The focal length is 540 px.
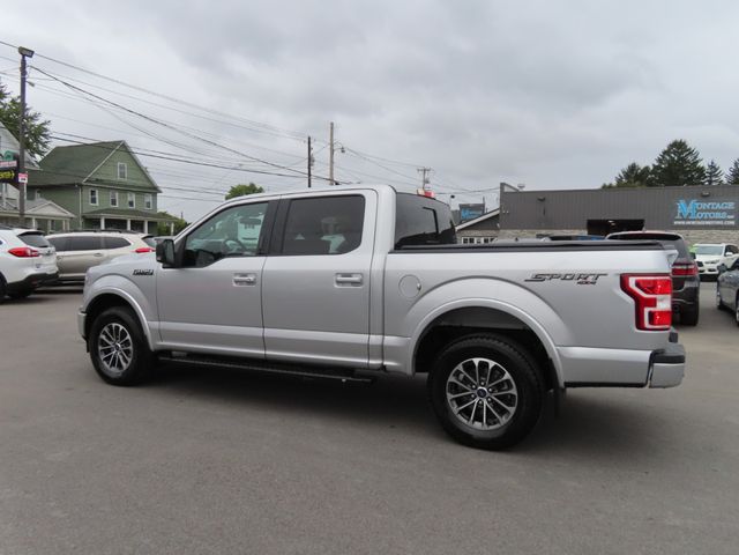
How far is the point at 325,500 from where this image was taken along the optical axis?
3230 millimetres

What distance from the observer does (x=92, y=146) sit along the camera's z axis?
41.9 m

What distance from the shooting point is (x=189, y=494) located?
3281 millimetres

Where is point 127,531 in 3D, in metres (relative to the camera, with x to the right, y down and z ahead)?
(-1.28, 1.34, 2.87)

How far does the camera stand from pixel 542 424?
180 inches

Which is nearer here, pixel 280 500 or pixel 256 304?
pixel 280 500

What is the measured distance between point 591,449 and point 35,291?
16.1 meters

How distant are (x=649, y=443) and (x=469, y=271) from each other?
1963mm

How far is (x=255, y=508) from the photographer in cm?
313

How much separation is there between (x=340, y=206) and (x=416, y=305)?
3.79ft

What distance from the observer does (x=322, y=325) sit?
450cm

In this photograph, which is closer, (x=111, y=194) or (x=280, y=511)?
(x=280, y=511)

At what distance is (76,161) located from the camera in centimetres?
4106

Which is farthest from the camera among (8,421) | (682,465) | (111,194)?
(111,194)

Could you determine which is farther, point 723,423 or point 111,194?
point 111,194

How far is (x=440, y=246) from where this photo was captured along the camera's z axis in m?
4.23

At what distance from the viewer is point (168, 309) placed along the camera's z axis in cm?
530

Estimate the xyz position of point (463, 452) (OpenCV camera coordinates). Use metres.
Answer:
(0.68, 1.27, 3.96)

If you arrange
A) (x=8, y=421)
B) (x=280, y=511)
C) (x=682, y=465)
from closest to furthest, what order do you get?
(x=280, y=511), (x=682, y=465), (x=8, y=421)

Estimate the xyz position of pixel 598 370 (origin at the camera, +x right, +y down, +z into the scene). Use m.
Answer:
(1.53, 0.62, 3.62)

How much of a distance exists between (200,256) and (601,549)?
158 inches

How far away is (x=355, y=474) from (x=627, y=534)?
1.62 meters

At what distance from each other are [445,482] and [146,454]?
211 cm
